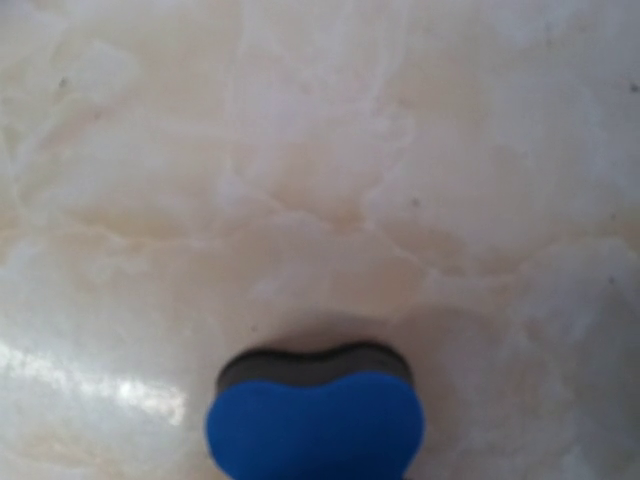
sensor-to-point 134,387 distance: 101 millimeters
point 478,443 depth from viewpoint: 104 millimeters
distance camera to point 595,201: 98 millimeters
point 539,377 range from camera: 102 millimeters
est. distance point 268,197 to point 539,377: 69 millimeters
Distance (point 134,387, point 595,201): 104 millimeters
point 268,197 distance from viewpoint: 97 millimeters
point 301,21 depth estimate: 94 millimeters
